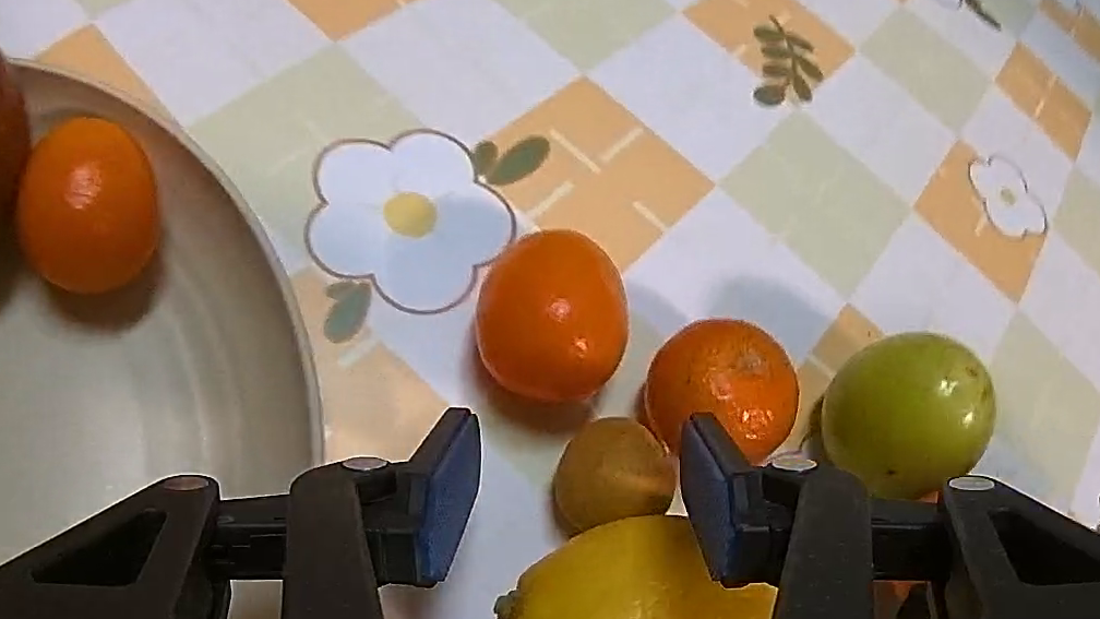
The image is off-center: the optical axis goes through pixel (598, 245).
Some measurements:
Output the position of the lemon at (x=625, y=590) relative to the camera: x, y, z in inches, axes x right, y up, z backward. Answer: (0.4, -2.5, -5.4)
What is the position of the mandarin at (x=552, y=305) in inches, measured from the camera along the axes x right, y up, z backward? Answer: (-0.2, -0.6, -7.2)
